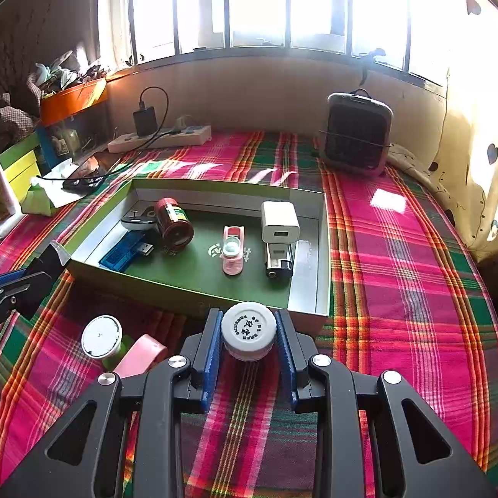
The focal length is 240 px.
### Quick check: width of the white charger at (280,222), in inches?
I'd estimate 1.3 inches.

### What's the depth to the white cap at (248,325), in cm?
That's 10.9 centimeters.

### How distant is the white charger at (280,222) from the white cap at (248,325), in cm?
Roughly 11.8 centimeters.

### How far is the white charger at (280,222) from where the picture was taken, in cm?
I'd estimate 20.4 centimeters.

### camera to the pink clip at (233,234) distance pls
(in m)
It's about 0.217 meters away.

